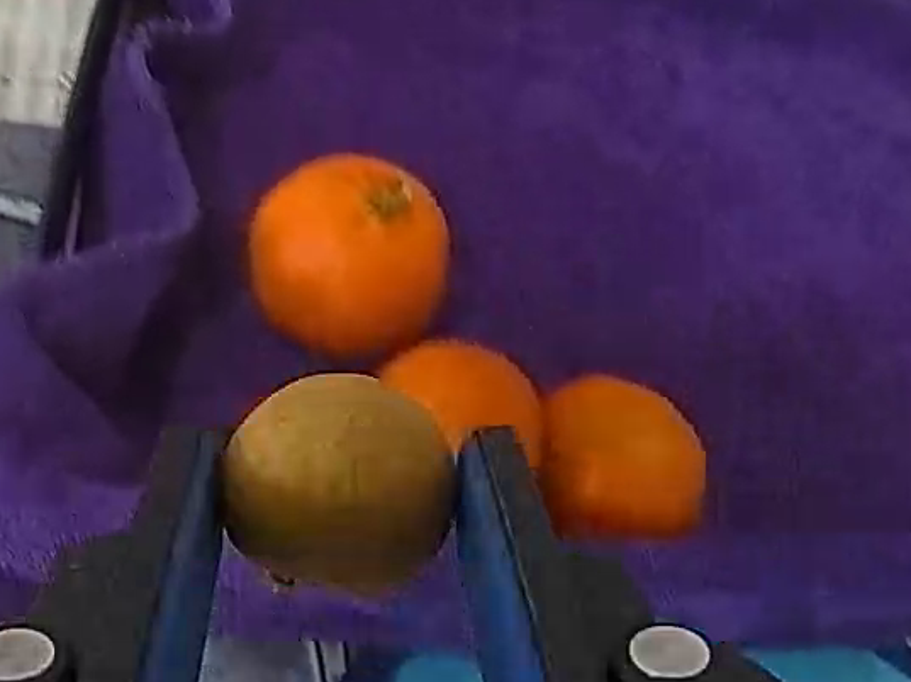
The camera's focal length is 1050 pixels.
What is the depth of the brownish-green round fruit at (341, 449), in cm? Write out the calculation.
Real size ≈ 2.4 cm
Opposite edges: (319, 588), (354, 374)
Apparent size = √((354 - 319)² + (588 - 374)²) = 217 px
Distance from the camera = focal length · real size / apparent size = 1050 · 2.4 / 217 = 11.6 cm
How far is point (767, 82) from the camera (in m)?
0.32
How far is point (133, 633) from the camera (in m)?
0.08
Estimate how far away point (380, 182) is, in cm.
20.8
